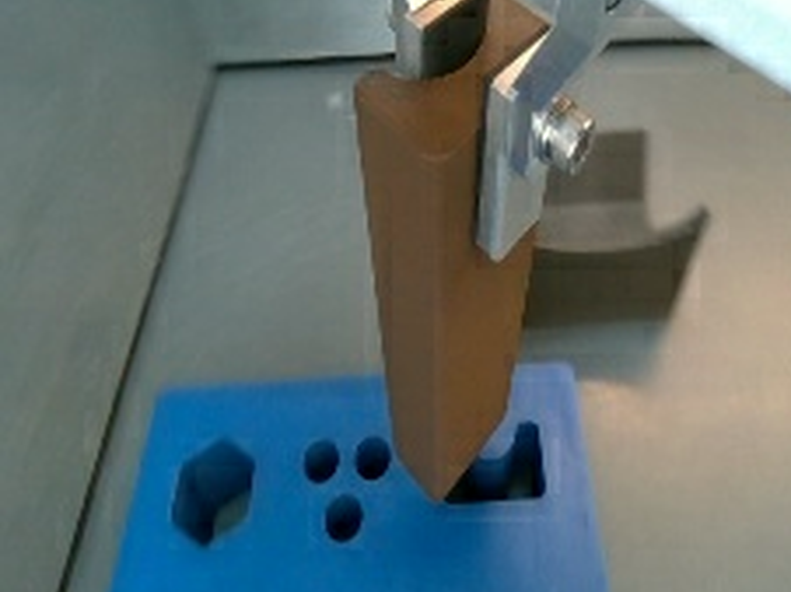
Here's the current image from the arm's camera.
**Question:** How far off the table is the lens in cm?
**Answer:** 30.4 cm

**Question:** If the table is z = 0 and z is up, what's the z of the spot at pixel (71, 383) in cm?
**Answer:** 2.9 cm

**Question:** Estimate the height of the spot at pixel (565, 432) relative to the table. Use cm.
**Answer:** 4.9 cm

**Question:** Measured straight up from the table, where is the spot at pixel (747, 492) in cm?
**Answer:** 0.0 cm

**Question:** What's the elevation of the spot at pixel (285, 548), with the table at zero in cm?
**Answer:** 4.9 cm

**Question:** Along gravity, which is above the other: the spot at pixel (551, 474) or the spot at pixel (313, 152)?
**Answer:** the spot at pixel (551, 474)

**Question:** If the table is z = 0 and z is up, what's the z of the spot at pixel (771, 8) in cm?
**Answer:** 26.6 cm

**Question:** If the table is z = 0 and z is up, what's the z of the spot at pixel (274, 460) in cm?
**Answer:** 4.9 cm

